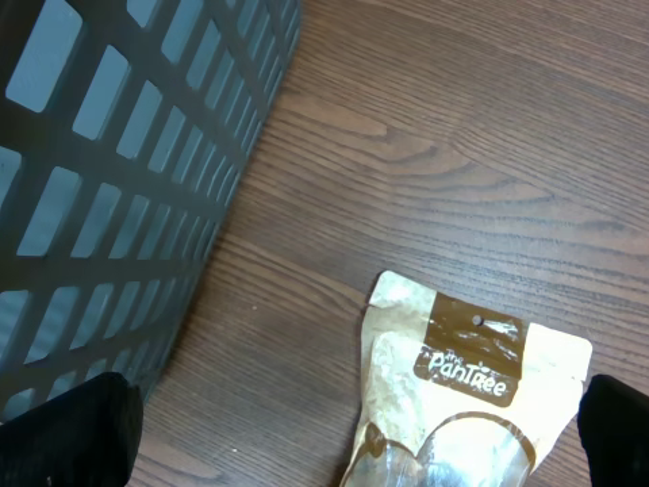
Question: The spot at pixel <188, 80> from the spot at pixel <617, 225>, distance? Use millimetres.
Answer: Approx. 308 millimetres.

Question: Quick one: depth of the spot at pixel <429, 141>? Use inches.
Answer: Approx. 13.0 inches.

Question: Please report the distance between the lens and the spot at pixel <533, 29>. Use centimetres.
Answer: Approx. 33.1 centimetres.

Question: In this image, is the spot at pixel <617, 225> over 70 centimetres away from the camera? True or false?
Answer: False.

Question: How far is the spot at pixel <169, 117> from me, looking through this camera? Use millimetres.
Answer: Approx. 173 millimetres.

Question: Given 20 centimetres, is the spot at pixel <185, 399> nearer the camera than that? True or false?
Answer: False.

